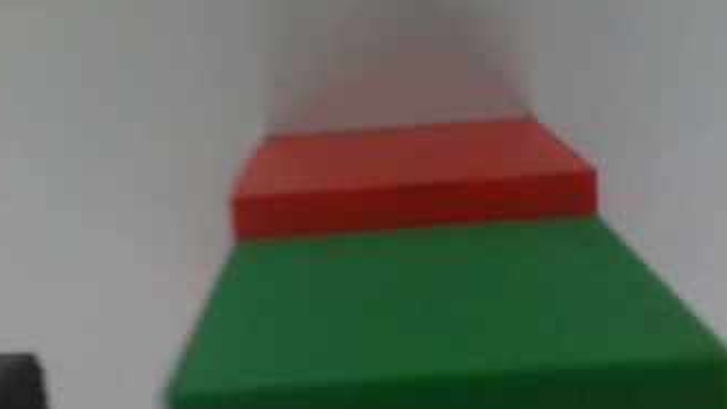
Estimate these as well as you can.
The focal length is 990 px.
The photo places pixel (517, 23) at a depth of eighteen centimetres.
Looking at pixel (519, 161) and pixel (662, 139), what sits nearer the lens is pixel (519, 161).
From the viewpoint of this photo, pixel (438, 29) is eighteen centimetres away.
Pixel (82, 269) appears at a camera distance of nineteen centimetres.
